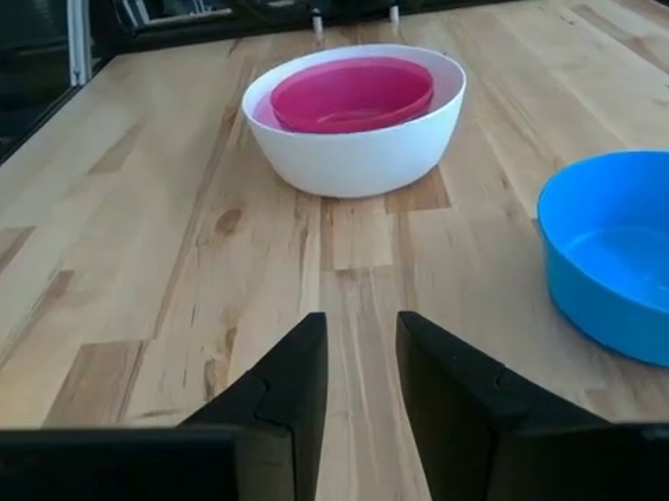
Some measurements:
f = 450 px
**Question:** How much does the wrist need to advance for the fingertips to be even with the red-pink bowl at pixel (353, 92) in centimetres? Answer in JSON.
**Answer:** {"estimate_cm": 31.6}

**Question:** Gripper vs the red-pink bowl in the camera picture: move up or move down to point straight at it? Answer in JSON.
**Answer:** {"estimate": "up"}

